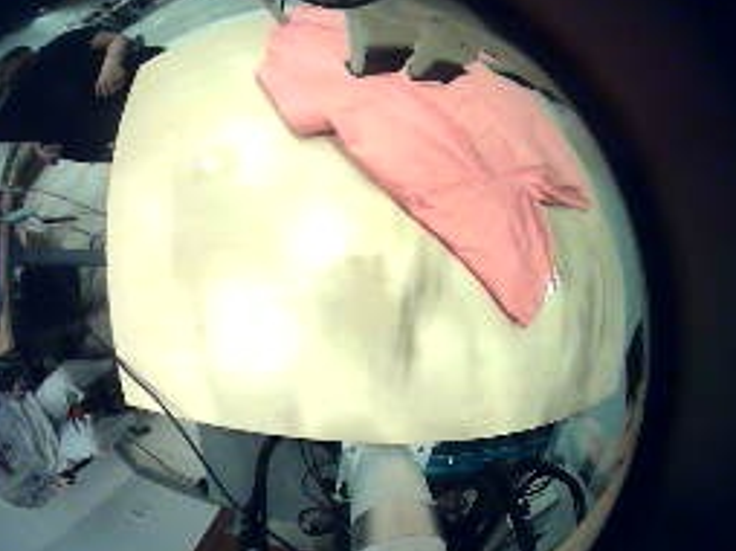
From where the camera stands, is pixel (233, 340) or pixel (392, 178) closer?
Pixel (233, 340) is in front.
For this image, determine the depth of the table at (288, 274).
Roughly 8.7 inches from the viewpoint.
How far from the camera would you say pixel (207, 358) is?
7.6 inches, roughly.
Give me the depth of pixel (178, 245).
Its depth is about 7.9 inches.
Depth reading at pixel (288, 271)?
Roughly 8.7 inches from the viewpoint.
